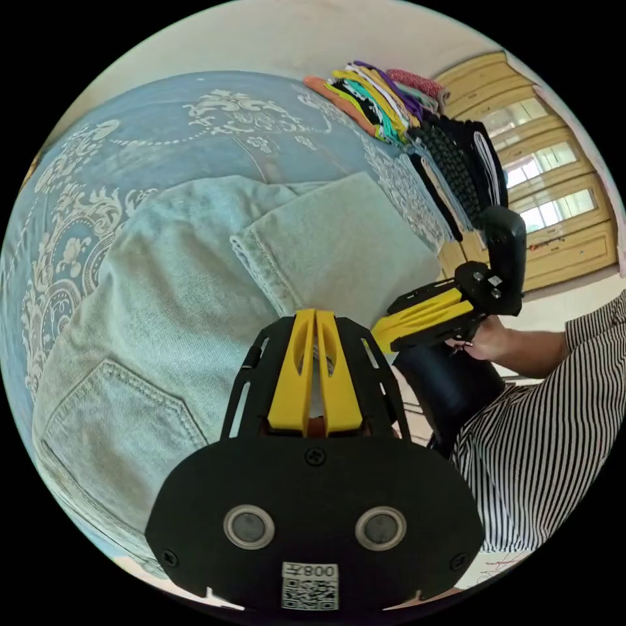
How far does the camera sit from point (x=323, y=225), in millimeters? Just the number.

212

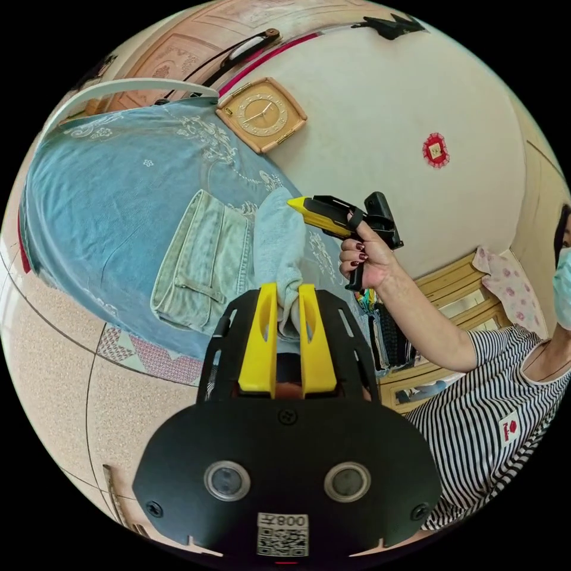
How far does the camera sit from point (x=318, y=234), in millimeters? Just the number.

937

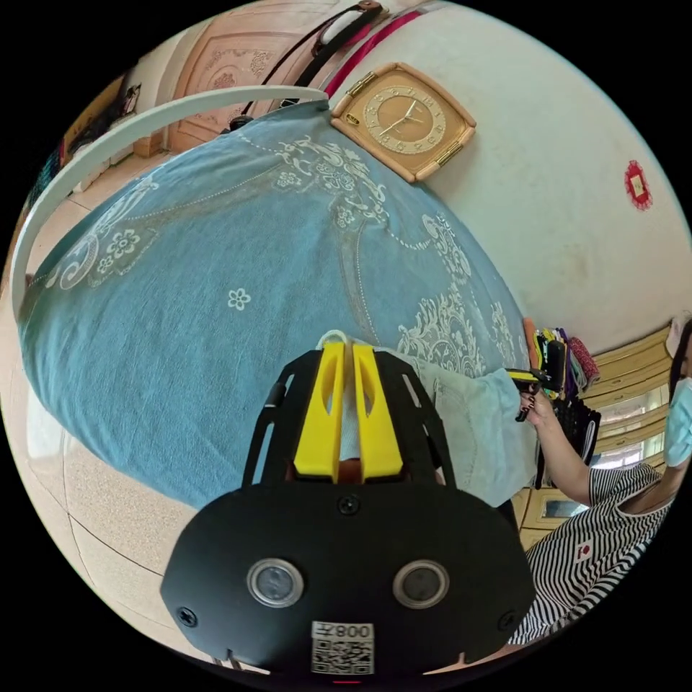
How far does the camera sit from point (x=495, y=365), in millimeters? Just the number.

500

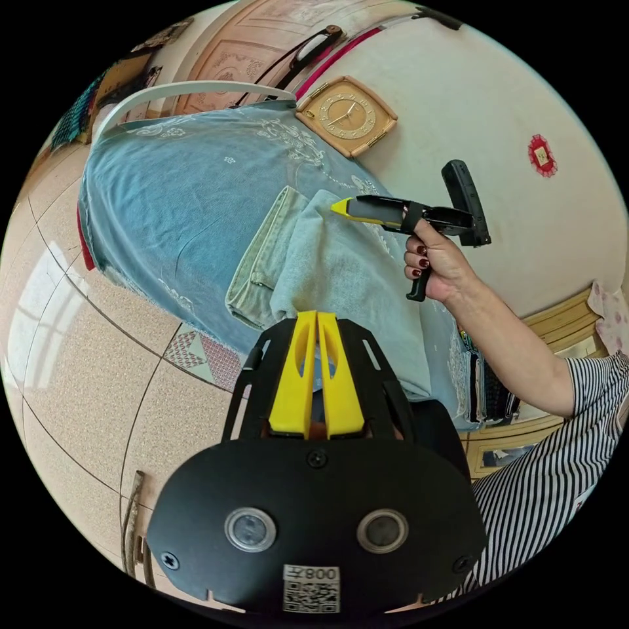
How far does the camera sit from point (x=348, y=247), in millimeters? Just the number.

288

